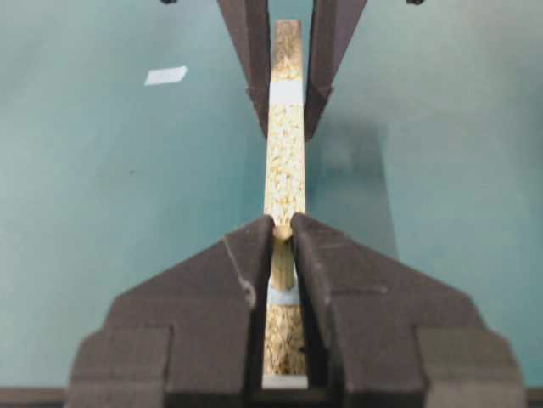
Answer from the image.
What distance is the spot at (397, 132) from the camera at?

25.3 cm

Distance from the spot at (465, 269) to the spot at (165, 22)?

22.8 cm

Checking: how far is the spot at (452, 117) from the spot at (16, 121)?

21.8 cm

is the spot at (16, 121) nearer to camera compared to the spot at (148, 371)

No

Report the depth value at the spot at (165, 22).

32.9 cm

